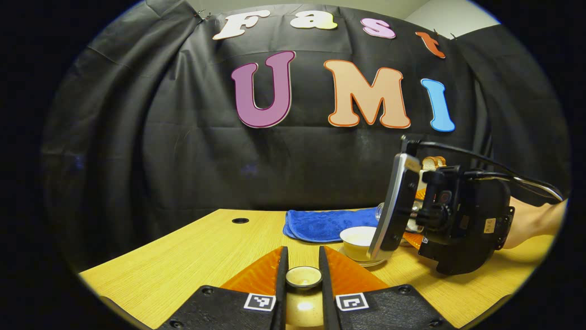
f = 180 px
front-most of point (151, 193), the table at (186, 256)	The table at (186, 256).
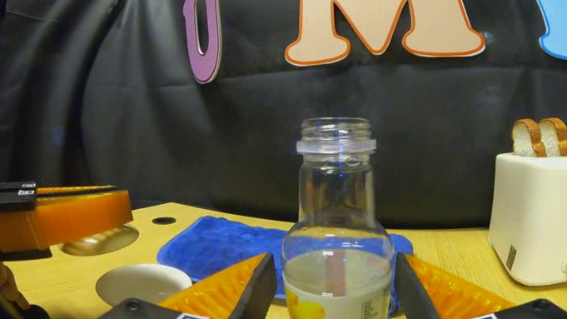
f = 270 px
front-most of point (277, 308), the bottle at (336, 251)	The bottle at (336, 251).
